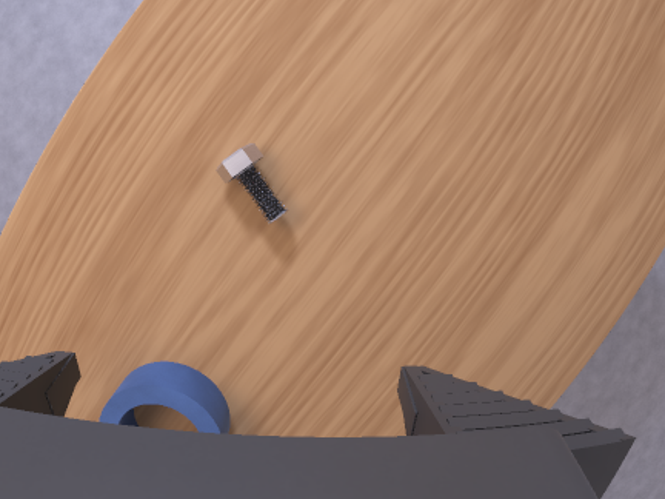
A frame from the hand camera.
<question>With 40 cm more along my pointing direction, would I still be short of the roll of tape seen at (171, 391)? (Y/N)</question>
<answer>N.</answer>
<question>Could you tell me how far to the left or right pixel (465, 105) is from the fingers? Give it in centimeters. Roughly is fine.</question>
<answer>Right: 15 cm.</answer>
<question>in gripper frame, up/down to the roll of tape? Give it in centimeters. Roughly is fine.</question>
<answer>Down: 16 cm.</answer>
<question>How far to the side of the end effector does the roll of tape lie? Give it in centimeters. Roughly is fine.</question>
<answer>Left: 9 cm.</answer>
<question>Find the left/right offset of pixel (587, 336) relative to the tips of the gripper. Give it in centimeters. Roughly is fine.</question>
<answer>Right: 30 cm.</answer>
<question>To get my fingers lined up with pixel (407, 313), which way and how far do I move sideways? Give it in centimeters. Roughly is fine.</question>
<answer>Right: 11 cm.</answer>
